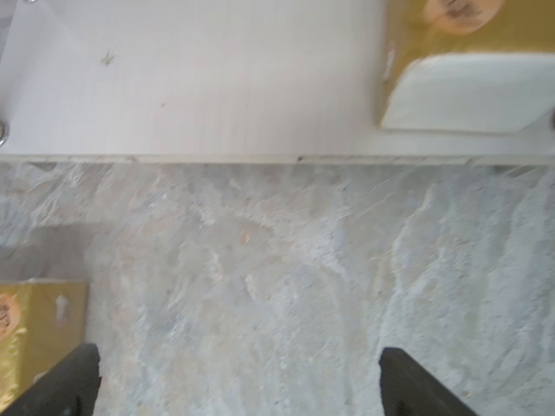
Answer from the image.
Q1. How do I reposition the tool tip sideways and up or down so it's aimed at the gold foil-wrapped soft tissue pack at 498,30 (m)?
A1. Right: 0.119 m; up: 0.089 m

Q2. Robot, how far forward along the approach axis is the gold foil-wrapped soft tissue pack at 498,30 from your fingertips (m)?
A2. 0.089 m

